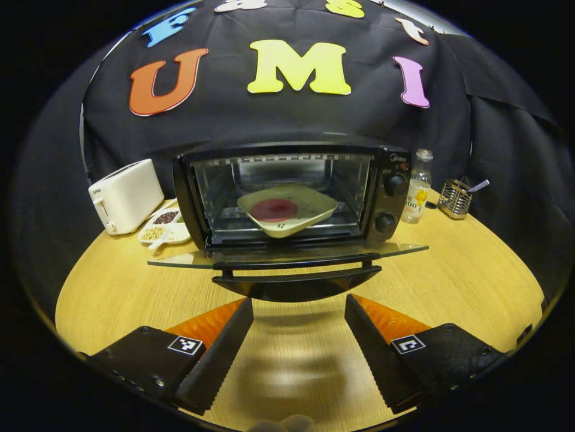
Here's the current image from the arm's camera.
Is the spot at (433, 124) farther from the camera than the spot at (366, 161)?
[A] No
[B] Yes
[B] Yes
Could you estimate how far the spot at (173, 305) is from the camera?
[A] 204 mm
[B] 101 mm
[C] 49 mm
[A] 204 mm
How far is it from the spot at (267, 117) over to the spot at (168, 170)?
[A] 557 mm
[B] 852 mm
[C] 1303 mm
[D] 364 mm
[D] 364 mm
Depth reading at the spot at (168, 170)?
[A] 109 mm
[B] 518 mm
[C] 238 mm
[B] 518 mm
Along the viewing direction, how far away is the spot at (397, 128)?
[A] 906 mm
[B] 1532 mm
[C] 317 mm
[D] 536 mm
[D] 536 mm
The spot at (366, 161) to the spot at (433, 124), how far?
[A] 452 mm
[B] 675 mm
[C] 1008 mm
[B] 675 mm
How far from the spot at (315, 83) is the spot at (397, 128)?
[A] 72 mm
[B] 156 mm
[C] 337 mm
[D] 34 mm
[C] 337 mm
